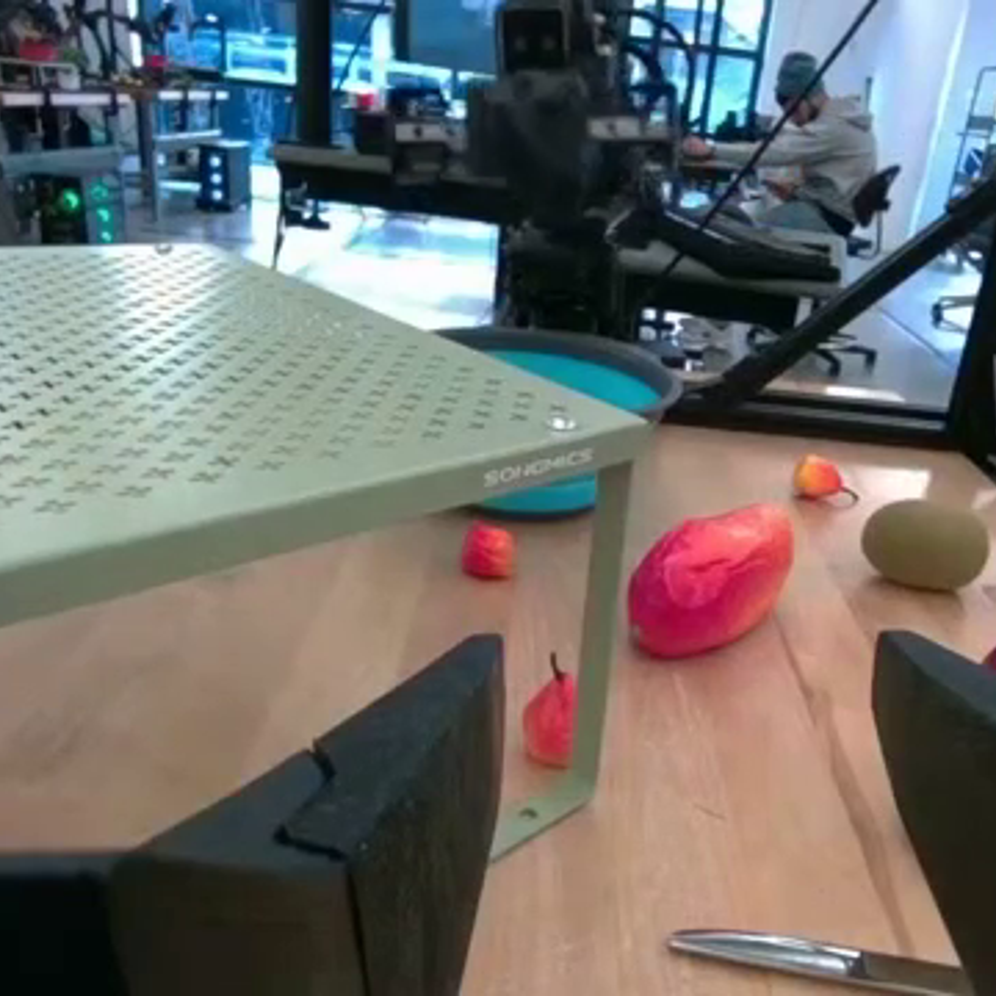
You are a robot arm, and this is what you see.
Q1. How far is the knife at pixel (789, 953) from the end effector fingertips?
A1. Roughly 21.7 cm.

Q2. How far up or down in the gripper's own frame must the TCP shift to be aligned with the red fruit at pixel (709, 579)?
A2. The gripper should go 12.1 cm down.

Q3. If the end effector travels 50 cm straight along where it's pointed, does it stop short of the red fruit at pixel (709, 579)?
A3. No

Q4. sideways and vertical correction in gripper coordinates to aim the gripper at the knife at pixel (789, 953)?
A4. Shift 4.9 cm right and 17.4 cm down.

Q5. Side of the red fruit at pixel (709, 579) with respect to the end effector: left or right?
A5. Easy: right.

